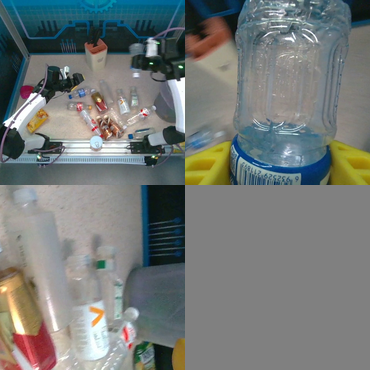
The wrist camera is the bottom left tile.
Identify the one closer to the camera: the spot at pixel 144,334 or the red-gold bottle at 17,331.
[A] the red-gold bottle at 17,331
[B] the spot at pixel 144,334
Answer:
A
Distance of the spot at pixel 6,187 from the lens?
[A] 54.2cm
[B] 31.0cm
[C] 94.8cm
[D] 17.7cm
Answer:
B
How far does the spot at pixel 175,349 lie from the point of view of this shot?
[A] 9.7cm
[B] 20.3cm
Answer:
A
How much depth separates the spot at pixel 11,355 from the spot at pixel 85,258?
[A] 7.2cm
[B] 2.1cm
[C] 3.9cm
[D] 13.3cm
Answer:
D
